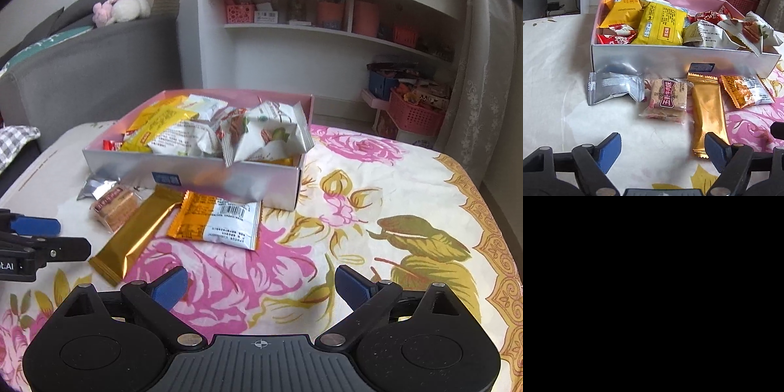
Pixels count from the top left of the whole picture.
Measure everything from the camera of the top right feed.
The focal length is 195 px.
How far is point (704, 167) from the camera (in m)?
0.161
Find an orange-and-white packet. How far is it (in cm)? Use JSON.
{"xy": [746, 91], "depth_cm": 22.2}
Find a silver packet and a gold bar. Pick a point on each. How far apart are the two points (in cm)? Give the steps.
Silver packet: at (615, 88), depth: about 19.0 cm
Gold bar: at (709, 112), depth: about 19.3 cm
Difference in the image plane: about 9.7 cm
Depth difference = 19.3 - 19.0 = 0.3 cm
Straight-line distance = sqrt(difference in the image plane^2 + depth difference^2) = sqrt(9.7^2 + 0.3^2) = 9.7 cm
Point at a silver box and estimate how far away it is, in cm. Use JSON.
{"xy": [664, 60], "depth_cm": 20.8}
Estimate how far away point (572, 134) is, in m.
0.160
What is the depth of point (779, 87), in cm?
26.4
